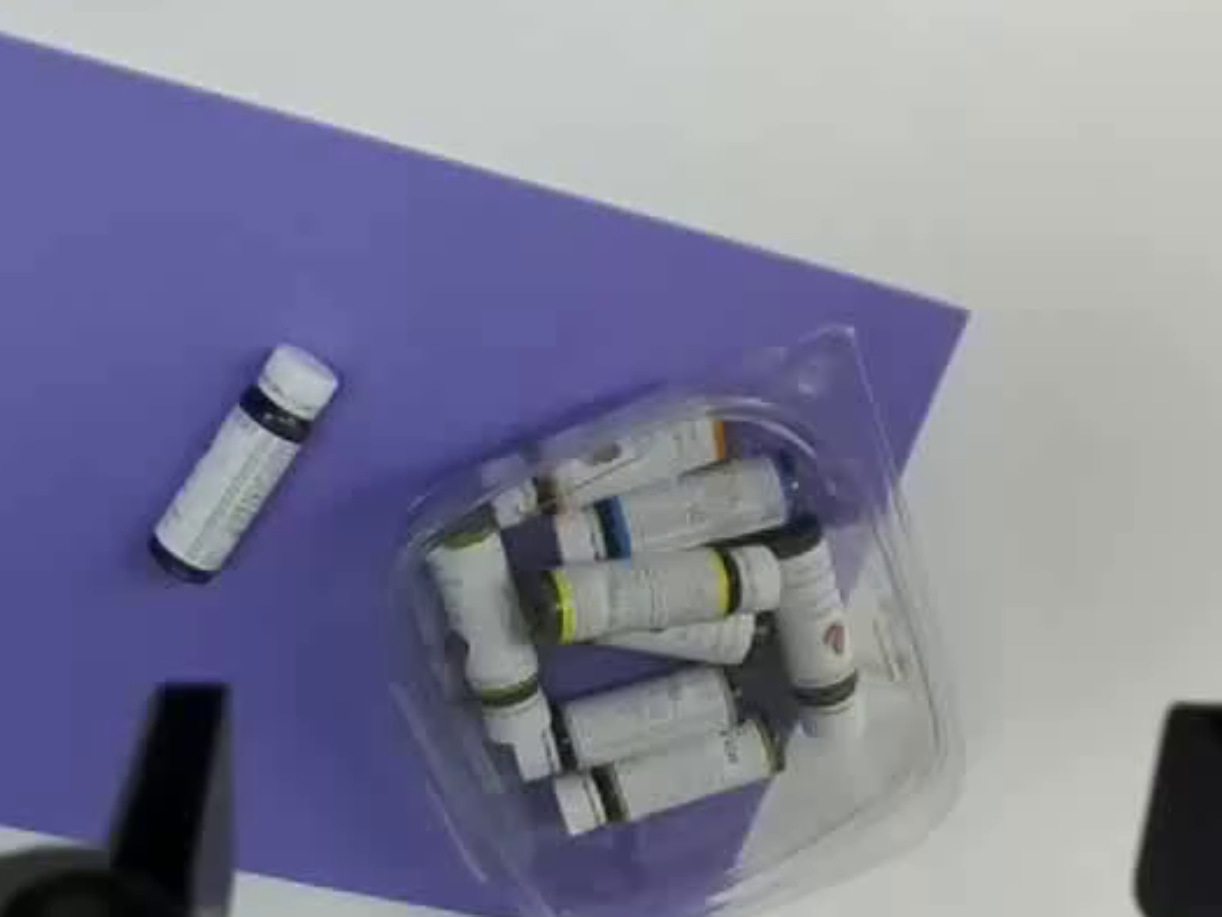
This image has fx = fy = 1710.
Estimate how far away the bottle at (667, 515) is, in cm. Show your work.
Real size ≈ 7.4 cm
Opposite edges: (558, 543), (786, 486)
Size in the image = √((786 − 558)² + (543 − 486)²) = 235 px
Depth = focal length × real size / size in the image = 1710 × 7.4 / 235 = 53.8 cm
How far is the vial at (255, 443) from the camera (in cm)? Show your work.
Real size ≈ 8.0 cm
Opposite edges: (171, 571), (313, 358)
Size in the image = √((313 − 171)² + (571 − 358)²) = 256 px
Depth = focal length × real size / size in the image = 1710 × 8.0 / 256 = 53.4 cm
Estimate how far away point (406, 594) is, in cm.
56.2
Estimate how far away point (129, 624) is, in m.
0.568
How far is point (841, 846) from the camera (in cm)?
63.0
